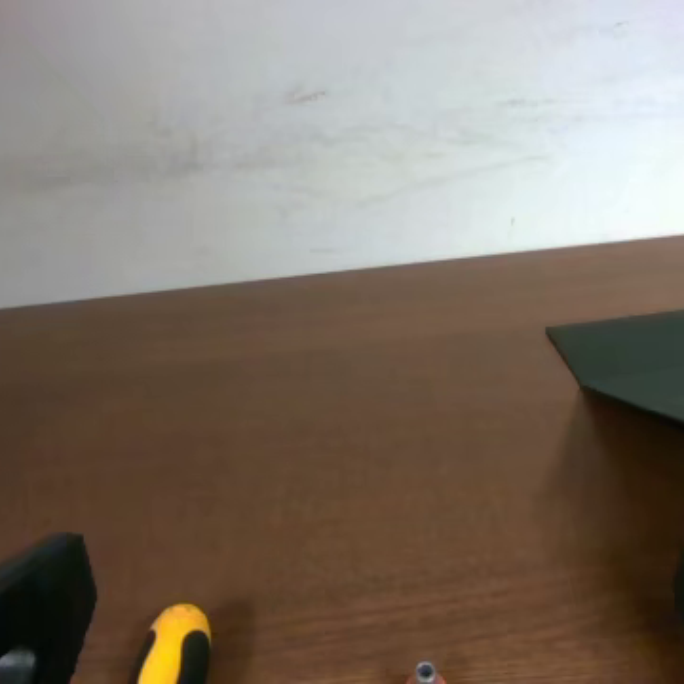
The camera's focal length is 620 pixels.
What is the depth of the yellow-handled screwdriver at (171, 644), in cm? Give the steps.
Real span ~ 2.5 cm
Edge pixels: (145, 644), (209, 644)
Span in the image = 209 - 145 = 64 px
Depth = focal length * real span / span in the image = 620 * 2.5 / 64 = 24.2 cm
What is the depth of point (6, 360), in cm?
53.0
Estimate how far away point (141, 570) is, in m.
0.315
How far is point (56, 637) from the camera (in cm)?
8.5
